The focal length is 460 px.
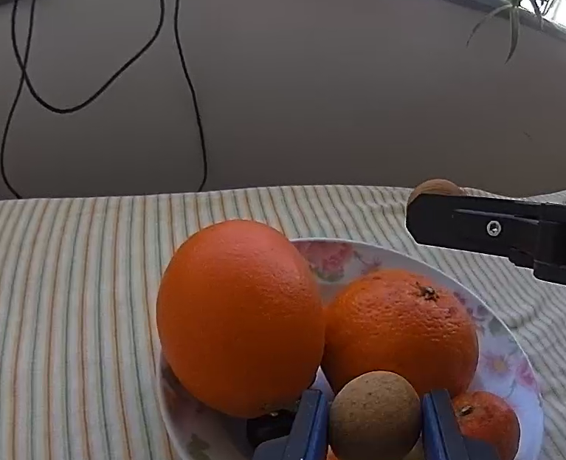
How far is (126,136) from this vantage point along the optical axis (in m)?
0.483

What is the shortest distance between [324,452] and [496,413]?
85 millimetres

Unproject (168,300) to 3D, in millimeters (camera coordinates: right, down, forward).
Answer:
(-41, 24, 157)

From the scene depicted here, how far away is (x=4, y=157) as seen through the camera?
17.57 inches

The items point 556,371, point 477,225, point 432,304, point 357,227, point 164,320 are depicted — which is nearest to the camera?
point 477,225

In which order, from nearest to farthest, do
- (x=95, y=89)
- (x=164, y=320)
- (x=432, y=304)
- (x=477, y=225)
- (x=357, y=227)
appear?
(x=477, y=225) → (x=164, y=320) → (x=432, y=304) → (x=357, y=227) → (x=95, y=89)

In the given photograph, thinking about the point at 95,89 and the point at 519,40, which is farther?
the point at 519,40

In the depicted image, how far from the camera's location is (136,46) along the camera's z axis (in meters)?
0.425

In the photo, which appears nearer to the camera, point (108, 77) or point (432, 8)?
point (108, 77)

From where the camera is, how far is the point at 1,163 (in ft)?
1.473

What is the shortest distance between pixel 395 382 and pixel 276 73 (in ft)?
1.436

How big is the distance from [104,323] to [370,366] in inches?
5.60

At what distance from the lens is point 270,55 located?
0.473m

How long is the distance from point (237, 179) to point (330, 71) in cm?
17.1

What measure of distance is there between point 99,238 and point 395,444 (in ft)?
0.780

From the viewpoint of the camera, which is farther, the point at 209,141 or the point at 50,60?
the point at 209,141

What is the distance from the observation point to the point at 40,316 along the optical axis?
0.223 metres

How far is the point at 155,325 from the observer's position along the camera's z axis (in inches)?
9.05

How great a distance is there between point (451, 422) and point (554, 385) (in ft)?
0.602

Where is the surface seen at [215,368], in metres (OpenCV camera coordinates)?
(-0.023, 0.045, 0.144)

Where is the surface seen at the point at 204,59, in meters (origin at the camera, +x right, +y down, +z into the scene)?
(-0.089, -0.181, 0.458)

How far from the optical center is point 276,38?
462mm

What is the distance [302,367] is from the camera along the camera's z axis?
150 millimetres
